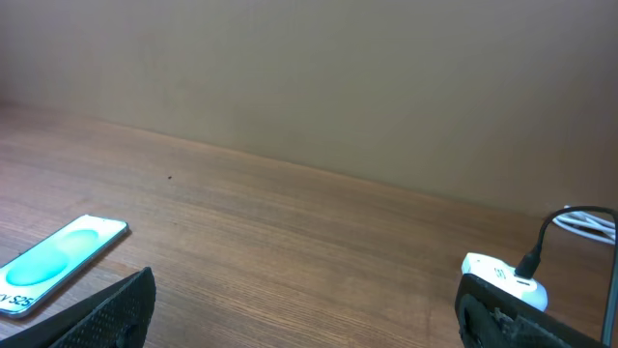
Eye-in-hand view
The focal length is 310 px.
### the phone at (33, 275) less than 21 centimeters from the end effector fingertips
No

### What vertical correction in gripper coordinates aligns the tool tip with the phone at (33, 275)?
Down by 14.8 centimeters

